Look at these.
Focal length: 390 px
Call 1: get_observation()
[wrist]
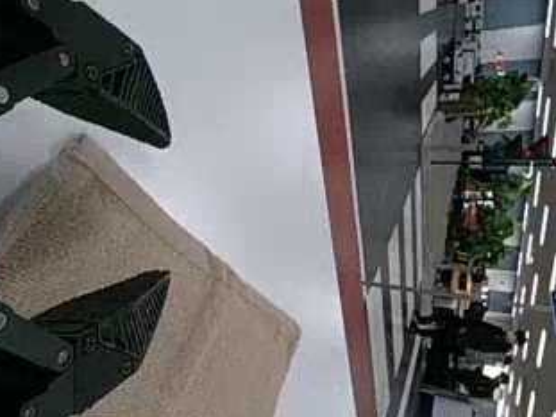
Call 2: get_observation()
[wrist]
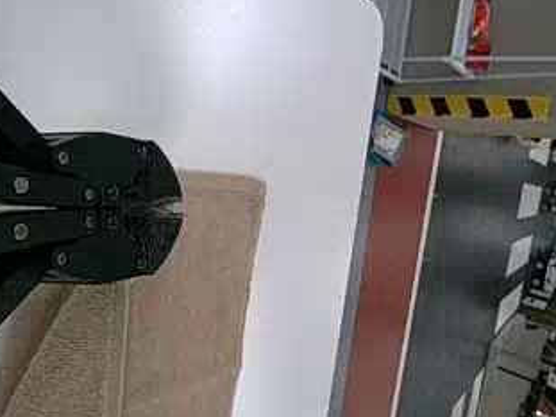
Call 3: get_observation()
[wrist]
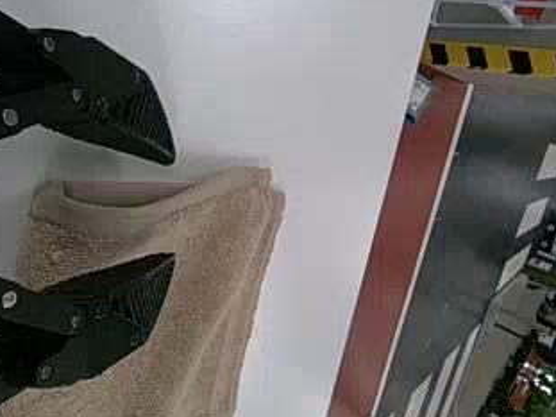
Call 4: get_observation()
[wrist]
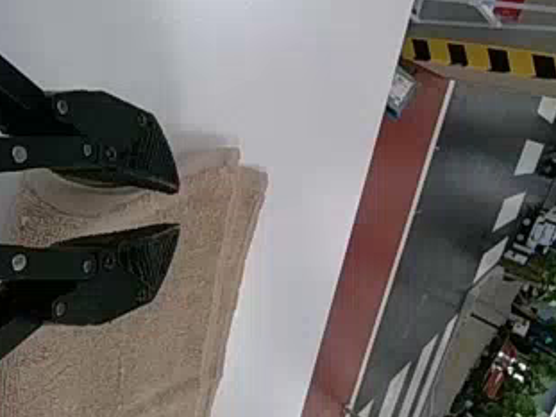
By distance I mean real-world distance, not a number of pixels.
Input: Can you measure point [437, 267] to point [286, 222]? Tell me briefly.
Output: As the crow flies, point [437, 267] to point [286, 222] is 4.13m.
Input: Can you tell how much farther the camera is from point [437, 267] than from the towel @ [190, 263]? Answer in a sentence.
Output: Behind the towel @ [190, 263], at a greater camera distance, sits point [437, 267], by 3.79m.
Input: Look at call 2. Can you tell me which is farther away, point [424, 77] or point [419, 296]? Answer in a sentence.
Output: Between point [424, 77] and point [419, 296], the one lying at greater depth is point [419, 296].
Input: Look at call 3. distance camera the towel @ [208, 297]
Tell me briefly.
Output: From the lens, the towel @ [208, 297] is about 0.28m away.
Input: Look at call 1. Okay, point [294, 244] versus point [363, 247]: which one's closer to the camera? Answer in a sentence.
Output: In the comparison between point [294, 244] and point [363, 247], the closer to the camera is point [294, 244].
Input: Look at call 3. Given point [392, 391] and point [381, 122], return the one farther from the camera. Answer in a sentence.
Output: Of point [392, 391] and point [381, 122], the more distant from the viewpoint is point [392, 391].
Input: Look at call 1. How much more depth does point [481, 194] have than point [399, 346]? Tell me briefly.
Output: Measured from the camera, point [481, 194] sits behind point [399, 346] by 6.88m.
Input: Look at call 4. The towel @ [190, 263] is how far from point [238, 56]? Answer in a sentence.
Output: Taking depth into account, point [238, 56] and the towel @ [190, 263] are 0.16m apart.
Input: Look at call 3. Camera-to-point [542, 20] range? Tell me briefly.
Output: The photo places point [542, 20] at a depth of 1.41m.
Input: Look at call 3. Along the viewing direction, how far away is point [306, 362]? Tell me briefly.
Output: Point [306, 362] is at a depth of 0.43m.
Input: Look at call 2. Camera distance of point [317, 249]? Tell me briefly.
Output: Measured from the camera, point [317, 249] is 0.51m away.
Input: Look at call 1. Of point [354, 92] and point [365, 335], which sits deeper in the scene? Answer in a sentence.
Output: Checking point [354, 92] against point [365, 335], the farther from the camera turns out to be point [365, 335].
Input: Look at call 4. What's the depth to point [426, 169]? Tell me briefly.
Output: The estimated depth of point [426, 169] from the camera is 2.88m.
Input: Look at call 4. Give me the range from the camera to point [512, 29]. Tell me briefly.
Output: Measured from the camera, point [512, 29] is 1.54m away.
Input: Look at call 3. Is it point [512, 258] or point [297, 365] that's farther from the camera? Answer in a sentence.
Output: From the camera's viewpoint, the farther of point [512, 258] and point [297, 365] is point [512, 258].
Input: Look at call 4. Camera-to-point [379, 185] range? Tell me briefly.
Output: Along the camera's viewing axis, point [379, 185] is 2.41m out.
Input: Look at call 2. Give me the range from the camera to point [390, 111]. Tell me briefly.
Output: Point [390, 111] appears at a camera distance of 2.14m.
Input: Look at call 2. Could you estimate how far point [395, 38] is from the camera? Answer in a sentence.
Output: Seen from the camera, point [395, 38] lies at a depth of 1.97m.
